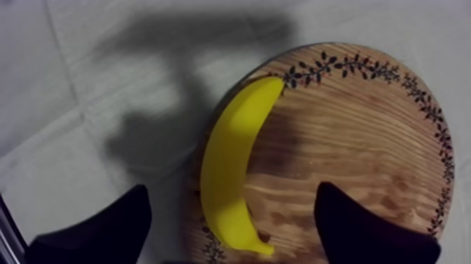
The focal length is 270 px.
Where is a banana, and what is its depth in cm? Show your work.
Location: (241, 120)
Opposite edges: (235, 249), (244, 87)
Span in pixels = sqrt((244 - 235)^2 + (249 - 87)^2) = 162 px
True span ≈ 12.0 cm
Distance = focal length * true span / span in pixels = 270 * 12.0 / 162 = 20.0 cm
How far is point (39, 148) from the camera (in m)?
0.20
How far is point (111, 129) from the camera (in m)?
0.21
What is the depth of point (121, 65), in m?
0.21
